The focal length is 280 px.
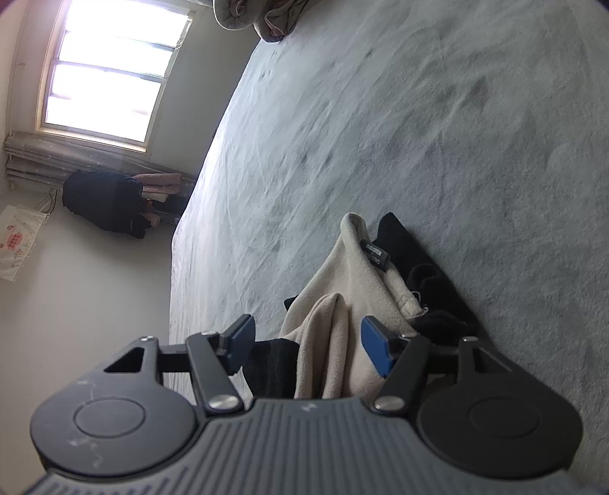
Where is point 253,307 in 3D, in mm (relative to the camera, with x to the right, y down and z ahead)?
(-83, 85, 430)

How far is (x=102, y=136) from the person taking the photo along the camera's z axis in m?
2.027

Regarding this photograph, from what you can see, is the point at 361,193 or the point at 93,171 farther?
the point at 93,171

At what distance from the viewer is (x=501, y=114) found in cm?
13.9

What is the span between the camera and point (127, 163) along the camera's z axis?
2.175m

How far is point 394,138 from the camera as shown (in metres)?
0.230

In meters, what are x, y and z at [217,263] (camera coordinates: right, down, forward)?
(-0.223, 0.027, 0.680)

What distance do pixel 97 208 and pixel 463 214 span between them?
9.017ft

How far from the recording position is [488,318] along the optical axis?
13.3 cm

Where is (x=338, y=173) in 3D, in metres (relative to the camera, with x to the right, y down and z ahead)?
(0.035, -0.086, 0.297)

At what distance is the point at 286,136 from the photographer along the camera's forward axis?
1.488ft

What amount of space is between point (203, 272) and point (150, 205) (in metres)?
1.911

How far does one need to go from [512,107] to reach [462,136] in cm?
4.6

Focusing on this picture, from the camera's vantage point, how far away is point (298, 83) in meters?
0.457

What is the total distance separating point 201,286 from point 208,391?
810 millimetres

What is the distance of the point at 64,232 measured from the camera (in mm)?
1870

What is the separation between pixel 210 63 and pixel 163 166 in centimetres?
106.4

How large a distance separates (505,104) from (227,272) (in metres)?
0.564

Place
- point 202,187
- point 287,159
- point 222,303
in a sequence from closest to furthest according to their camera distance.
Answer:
point 287,159, point 222,303, point 202,187

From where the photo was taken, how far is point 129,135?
216.0cm

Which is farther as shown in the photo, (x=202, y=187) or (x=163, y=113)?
(x=163, y=113)

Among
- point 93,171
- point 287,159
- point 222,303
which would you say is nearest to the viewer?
point 287,159

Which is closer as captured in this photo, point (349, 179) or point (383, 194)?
point (383, 194)
